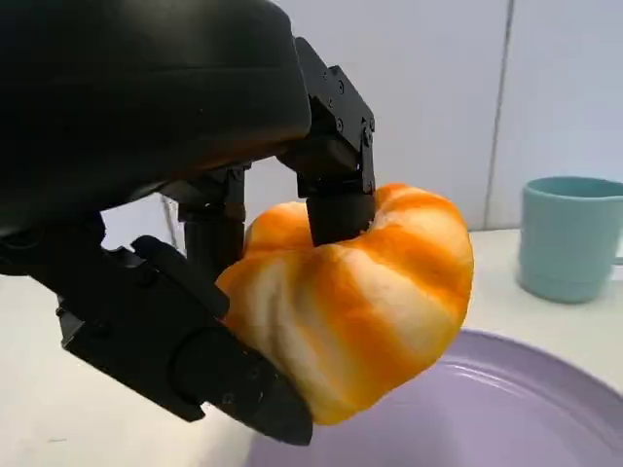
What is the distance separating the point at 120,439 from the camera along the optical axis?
0.24 meters

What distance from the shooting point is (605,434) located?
206 mm

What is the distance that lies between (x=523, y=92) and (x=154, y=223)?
19.57 inches

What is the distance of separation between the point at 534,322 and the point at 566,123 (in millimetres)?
272

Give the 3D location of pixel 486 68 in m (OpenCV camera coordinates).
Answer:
(0.191, -0.188, 0.428)

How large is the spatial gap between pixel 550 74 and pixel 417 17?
6.63 inches

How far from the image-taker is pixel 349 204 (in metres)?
0.14

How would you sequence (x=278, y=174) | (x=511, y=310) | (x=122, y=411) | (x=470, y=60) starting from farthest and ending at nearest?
1. (x=278, y=174)
2. (x=470, y=60)
3. (x=511, y=310)
4. (x=122, y=411)

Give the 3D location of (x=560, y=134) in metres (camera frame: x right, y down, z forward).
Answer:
(0.298, -0.123, 0.465)

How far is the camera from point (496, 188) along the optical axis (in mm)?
499

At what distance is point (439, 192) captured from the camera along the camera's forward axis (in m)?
0.50

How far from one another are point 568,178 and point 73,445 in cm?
46.3

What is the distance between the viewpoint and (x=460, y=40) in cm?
41.4

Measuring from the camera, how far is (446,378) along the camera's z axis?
0.26m

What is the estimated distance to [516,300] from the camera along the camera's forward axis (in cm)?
36.4

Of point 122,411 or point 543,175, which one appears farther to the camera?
point 543,175

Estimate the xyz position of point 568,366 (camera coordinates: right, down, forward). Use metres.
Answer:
(0.156, 0.082, 0.235)

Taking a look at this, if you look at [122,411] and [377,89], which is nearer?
[122,411]

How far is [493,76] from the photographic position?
432mm

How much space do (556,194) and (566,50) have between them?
0.582 feet

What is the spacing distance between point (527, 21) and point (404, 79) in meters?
0.14

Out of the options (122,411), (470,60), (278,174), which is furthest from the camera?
(278,174)

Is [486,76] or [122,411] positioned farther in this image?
[486,76]
